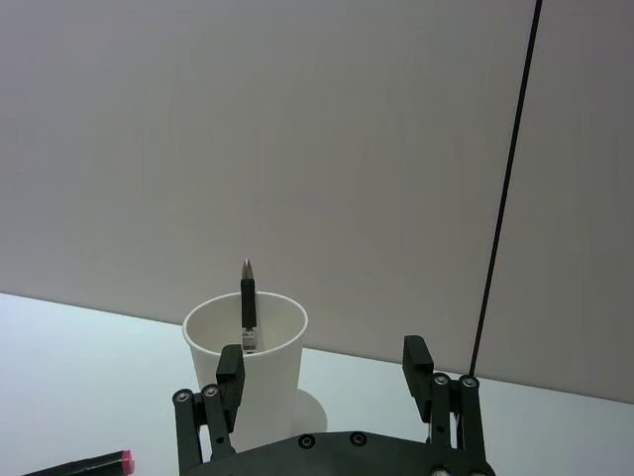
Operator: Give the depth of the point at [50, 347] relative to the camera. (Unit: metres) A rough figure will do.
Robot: Around 0.43 metres.
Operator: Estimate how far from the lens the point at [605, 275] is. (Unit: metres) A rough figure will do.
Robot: Around 0.33 metres.
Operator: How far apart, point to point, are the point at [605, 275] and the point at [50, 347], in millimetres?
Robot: Around 563 millimetres.
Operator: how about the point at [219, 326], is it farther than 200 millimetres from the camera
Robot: Yes.
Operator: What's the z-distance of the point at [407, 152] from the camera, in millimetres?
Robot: Around 346 millimetres.
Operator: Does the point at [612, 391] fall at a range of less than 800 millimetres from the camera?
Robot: Yes.
